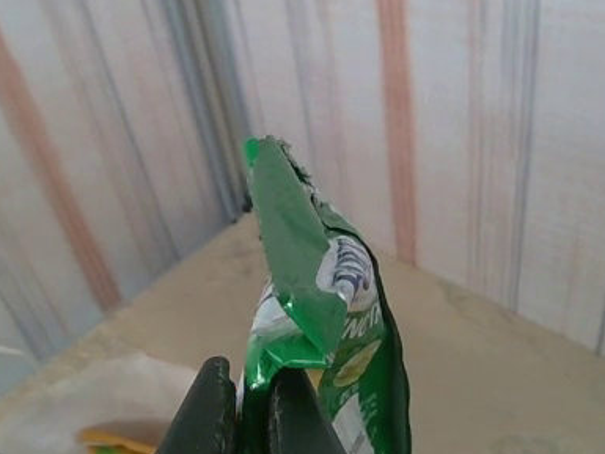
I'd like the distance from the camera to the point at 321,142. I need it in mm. ~778 mm
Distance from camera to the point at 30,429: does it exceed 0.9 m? No
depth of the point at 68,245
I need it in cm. ~78.6 cm
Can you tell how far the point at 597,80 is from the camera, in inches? ~19.2 in
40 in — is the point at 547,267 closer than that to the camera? Yes
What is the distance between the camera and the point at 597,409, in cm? ~60.9 cm
